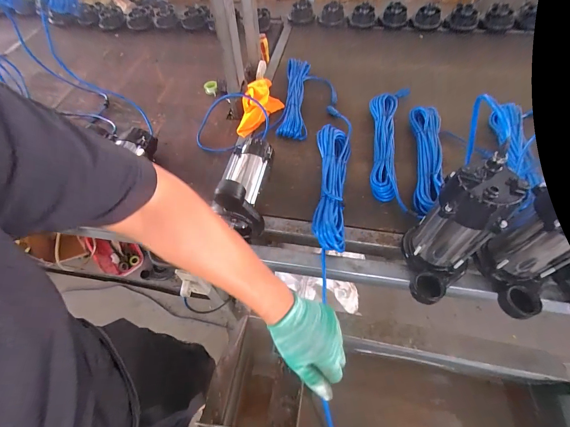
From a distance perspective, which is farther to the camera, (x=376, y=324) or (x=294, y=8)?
(x=294, y=8)

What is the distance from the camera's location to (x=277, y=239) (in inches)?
25.76

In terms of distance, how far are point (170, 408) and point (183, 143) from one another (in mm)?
664

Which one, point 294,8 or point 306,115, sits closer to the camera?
point 306,115

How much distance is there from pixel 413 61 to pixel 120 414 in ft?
4.55

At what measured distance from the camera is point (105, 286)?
129.1 cm

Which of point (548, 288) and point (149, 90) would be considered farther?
point (149, 90)

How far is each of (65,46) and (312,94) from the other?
3.376 ft

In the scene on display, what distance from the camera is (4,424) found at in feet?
0.63

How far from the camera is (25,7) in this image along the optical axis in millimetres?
598

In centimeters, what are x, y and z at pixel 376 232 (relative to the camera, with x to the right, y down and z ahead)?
(20.1, 4.1, 60.5)

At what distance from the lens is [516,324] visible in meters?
1.13

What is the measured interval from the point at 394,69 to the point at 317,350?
3.838ft

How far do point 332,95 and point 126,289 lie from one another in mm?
1251

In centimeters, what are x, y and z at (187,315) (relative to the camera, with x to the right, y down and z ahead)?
(-45.2, 47.4, 127.8)

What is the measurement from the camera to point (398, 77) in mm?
1181

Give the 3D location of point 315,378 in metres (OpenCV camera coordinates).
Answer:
(0.043, 0.229, 0.381)

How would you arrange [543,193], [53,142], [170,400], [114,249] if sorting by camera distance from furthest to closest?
[114,249] > [170,400] > [543,193] > [53,142]

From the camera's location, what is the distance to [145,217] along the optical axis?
1.030 ft

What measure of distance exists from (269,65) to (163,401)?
997mm

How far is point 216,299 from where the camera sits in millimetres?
974

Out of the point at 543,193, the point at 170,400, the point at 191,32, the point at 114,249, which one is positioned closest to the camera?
the point at 543,193

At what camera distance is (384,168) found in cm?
65.1
